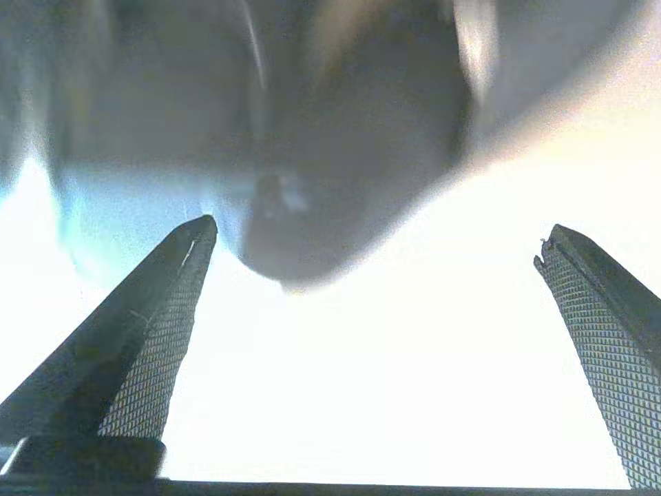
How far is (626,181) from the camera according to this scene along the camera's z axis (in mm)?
324

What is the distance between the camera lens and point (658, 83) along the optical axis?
32.1 cm

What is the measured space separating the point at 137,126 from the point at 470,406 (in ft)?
1.113

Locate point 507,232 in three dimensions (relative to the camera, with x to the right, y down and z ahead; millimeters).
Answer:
(126, -11, 314)

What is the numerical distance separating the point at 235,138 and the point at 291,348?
175 mm

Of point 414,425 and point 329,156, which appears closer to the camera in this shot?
point 329,156

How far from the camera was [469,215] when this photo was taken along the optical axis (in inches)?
12.23

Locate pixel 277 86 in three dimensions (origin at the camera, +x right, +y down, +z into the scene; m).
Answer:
(-0.032, -0.099, 0.276)

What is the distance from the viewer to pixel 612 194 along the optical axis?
32.3cm

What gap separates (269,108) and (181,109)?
5.3 centimetres

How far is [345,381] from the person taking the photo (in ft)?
1.224

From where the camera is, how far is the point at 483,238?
312 millimetres

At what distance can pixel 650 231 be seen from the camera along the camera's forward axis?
0.327 m

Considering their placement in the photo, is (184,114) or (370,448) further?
(370,448)

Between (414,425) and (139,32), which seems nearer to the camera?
(139,32)

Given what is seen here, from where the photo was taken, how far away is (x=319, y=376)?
0.370 m

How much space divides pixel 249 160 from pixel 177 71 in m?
0.067

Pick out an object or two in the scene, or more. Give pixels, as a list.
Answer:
- blurred grey slipper [327,192]
